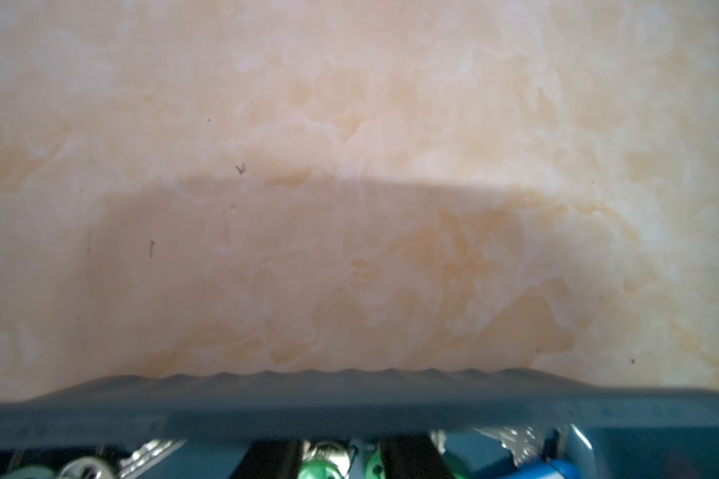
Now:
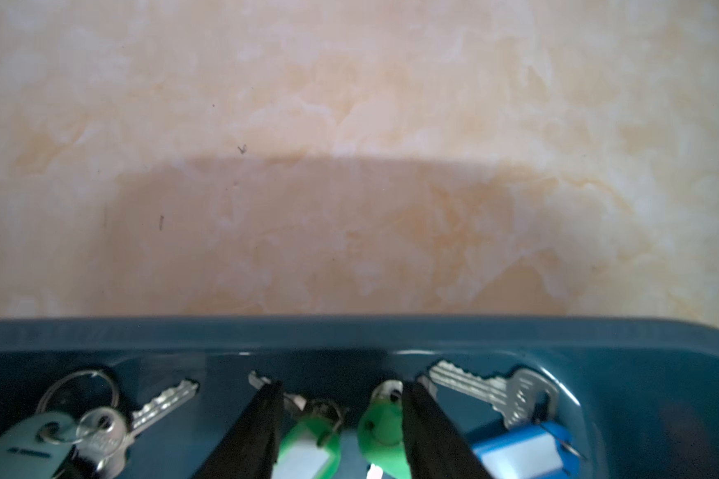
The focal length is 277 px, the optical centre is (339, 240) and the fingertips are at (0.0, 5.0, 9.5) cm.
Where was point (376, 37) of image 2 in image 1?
[384, 51]
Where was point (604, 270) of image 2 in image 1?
[611, 300]
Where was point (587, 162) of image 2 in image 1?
[595, 189]
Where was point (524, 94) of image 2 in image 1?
[534, 117]
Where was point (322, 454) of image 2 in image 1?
out of view
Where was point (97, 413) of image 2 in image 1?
[79, 464]
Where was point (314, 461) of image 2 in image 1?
out of view
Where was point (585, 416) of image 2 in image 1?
[595, 453]
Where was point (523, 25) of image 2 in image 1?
[533, 44]
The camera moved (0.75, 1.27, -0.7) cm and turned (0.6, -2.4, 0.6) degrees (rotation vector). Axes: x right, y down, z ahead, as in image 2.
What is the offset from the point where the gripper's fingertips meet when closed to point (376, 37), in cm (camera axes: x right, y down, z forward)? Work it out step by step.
Same point in image 1: (384, 51)
Lens distortion: small
Without the rotation = (384, 51) rotated by (-0.6, 2.4, -0.6) degrees = (394, 53)
Shift in x = 394 − 376 = 18 px
Pixels from centre = 394 − 339 = 55 px
Depth = (focal length × move right − pixels from centre × move ahead) ÷ shift = (277 × 0.75 − 55 × (-0.7)) ÷ 18 = (207.75 − (-38.5)) ÷ 18 = 246.25 ÷ 18 = 13.7 cm
Right of the camera ≈ 1.8 cm
Down from the camera ≈ -9.4 cm
Offset = (right, down, depth) − fingertips = (1.8, -9.4, 13.7) − (0.0, 5.0, 9.5) = (1.8, -14.4, 4.2) cm
Would closing now pinch that exact spot? no
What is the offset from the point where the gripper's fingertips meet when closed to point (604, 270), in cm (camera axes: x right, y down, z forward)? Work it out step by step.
Same point in image 1: (611, 300)
Lens distortion: small
Without the rotation = (611, 300) rotated by (-0.6, 2.4, -0.6) degrees = (636, 303)
Shift in y = 303 − 270 = 33 px
Pixels from centre = 303 − 240 = 63 px
Depth = (focal length × move down − pixels from centre × move ahead) ÷ shift = (277 × 1.27 − 63 × (-0.7)) ÷ 33 = (351.79 − (-44.1)) ÷ 33 = 395.89 ÷ 33 = 12.0 cm
Right of the camera = (x − centre x) × depth ÷ focal length = (604 − 339) × 12.0 ÷ 277 = 11.5 cm
Down from the camera = (y − centre y) × depth ÷ focal length = (270 − 240) × 12.0 ÷ 277 = 1.3 cm
Offset = (right, down, depth) − fingertips = (11.5, 1.3, 12.0) − (0.0, 5.0, 9.5) = (11.5, -3.7, 2.5) cm
Would closing now pinch that exact spot? no
